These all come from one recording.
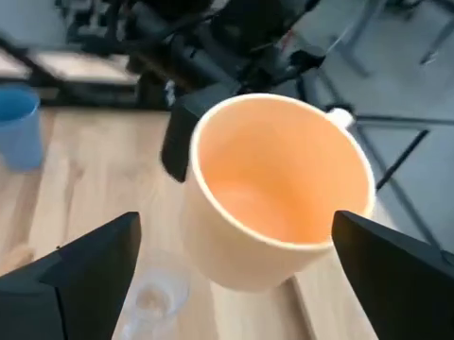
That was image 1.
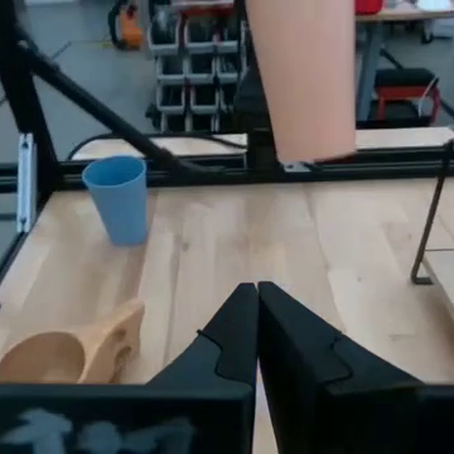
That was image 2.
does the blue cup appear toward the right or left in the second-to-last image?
Left
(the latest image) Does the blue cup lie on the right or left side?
Left
